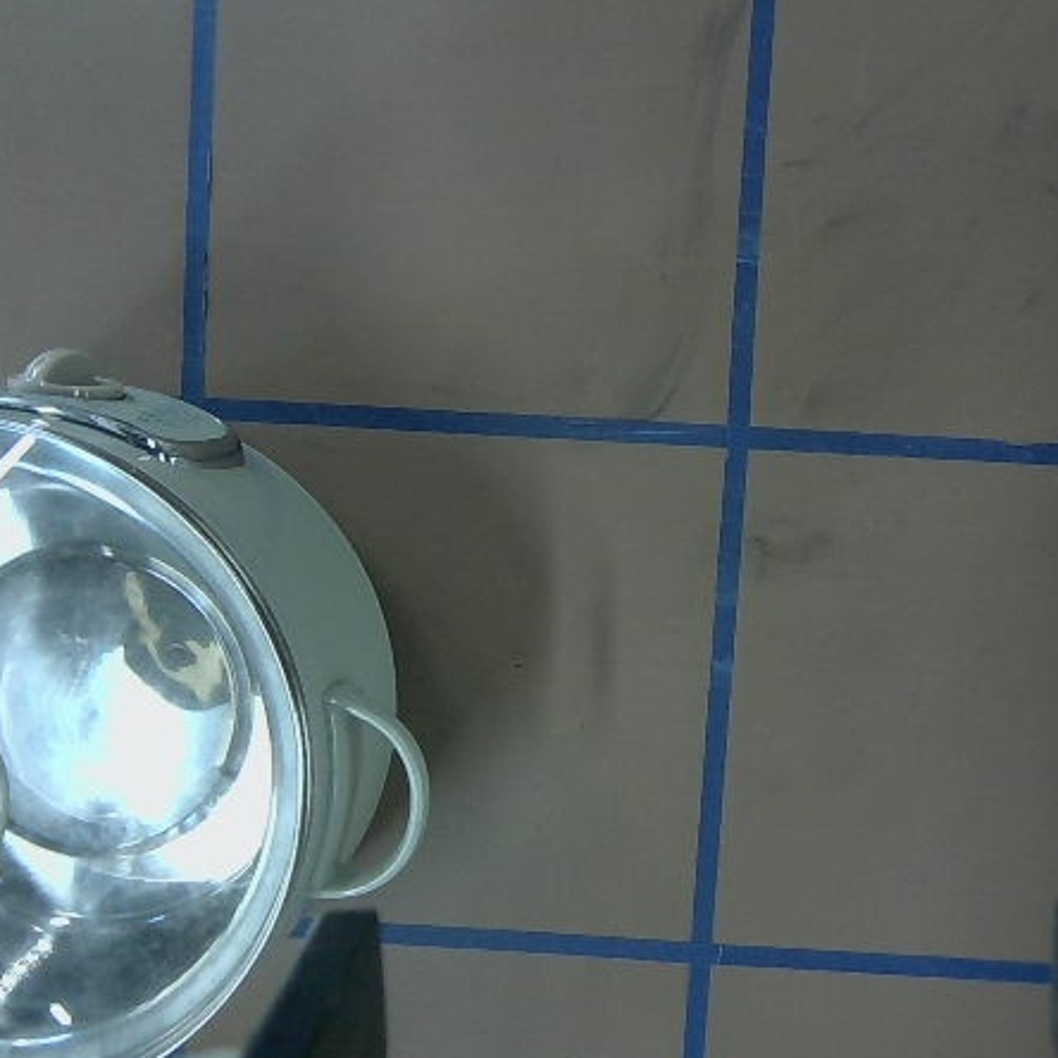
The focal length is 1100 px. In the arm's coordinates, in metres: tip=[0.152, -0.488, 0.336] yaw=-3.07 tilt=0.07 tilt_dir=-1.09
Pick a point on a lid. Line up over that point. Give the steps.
Lid: pixel (110, 744)
Spot straight below the gripper: (676, 624)
Gap right in the picture ≈ -0.217 m
Gap up in the picture ≈ -0.033 m
Picture right, in the arm's axes = (cos(yaw), sin(yaw)) = (cos(-3.07), sin(-3.07)) = (-0.997, -0.072)
Picture up, in the arm's axes = (-sin(yaw), cos(yaw)) = (0.072, -0.997)
Move = gap right × picture right + gap up × picture up = -0.217 × (-0.997, -0.072) + (-0.033) × (0.072, -0.997) = (0.214, 0.049) m
Target = tip + move = (0.152, -0.488) + (0.214, 0.049) = (0.366, -0.439) m
Length of the move = √(0.214² + 0.049²) = 0.220 m
Lined up before the move (within 0.02 m)? 0.220 ≥ 0.02, so no
